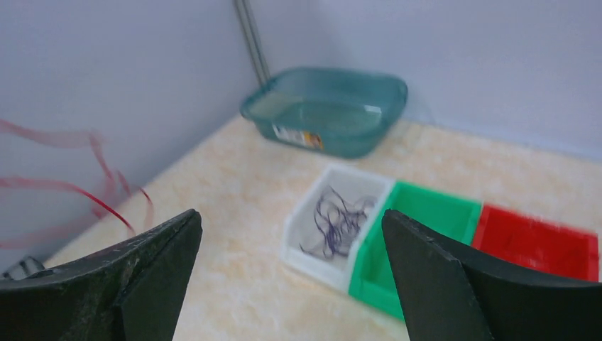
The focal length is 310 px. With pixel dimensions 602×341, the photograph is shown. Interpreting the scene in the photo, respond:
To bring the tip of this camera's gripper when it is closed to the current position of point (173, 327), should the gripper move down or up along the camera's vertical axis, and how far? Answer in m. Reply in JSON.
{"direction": "down", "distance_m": 0.039}

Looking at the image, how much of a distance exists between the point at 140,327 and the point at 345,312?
1.246ft

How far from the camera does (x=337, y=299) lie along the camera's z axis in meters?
0.440

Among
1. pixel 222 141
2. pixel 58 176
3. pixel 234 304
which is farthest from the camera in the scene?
pixel 222 141

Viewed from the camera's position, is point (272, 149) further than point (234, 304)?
Yes

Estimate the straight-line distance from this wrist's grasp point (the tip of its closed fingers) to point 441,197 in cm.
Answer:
35.4

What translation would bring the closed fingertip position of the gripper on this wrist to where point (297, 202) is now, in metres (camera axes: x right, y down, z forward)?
(-0.004, 0.036, 0.446)

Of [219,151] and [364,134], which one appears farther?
[219,151]

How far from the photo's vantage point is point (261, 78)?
962 millimetres

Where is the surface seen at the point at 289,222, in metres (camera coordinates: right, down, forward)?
(-0.018, 0.074, 0.463)

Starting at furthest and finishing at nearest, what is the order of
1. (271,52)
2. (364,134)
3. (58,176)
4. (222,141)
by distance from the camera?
(271,52)
(222,141)
(58,176)
(364,134)

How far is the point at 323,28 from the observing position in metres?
0.741

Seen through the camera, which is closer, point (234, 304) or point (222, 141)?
point (234, 304)

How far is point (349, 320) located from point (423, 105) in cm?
50.4

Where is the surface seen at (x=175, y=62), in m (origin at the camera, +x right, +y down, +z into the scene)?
(-0.307, -0.270, 0.746)

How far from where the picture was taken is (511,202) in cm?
49.8

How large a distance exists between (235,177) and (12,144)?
40.9 cm

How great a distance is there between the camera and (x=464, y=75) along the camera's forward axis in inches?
23.81

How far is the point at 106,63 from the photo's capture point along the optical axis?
0.636 metres

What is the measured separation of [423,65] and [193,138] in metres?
0.604

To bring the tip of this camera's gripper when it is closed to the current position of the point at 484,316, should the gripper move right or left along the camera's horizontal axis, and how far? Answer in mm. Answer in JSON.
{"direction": "right", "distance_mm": 46}

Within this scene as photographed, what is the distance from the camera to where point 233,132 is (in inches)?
32.37

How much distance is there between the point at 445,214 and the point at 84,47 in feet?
2.385

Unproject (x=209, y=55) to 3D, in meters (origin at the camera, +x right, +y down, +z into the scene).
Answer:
(-0.243, -0.311, 0.813)

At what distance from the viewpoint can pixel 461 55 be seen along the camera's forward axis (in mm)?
584

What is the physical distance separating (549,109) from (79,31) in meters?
0.892

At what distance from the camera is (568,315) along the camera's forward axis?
0.051m
